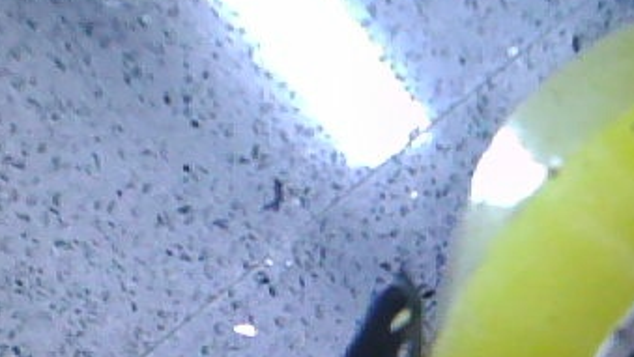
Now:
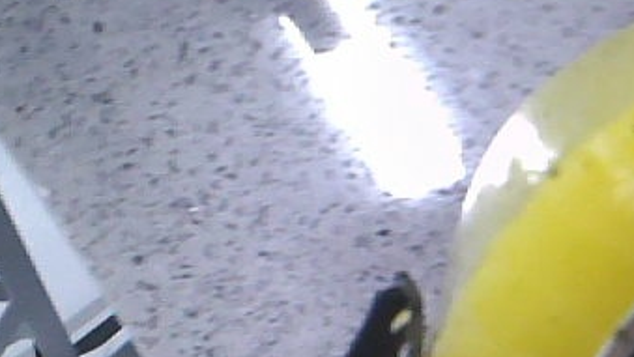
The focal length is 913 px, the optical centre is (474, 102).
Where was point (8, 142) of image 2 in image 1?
out of view
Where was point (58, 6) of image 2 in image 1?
out of view
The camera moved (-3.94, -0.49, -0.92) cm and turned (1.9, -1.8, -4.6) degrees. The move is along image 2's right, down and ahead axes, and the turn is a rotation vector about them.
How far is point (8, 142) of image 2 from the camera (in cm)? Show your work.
Same point in image 1: out of view, so can't triangulate
Estimated depth ≈ 23.1 cm
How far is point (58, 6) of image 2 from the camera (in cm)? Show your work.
Same point in image 1: out of view, so can't triangulate
Estimated depth ≈ 22.8 cm
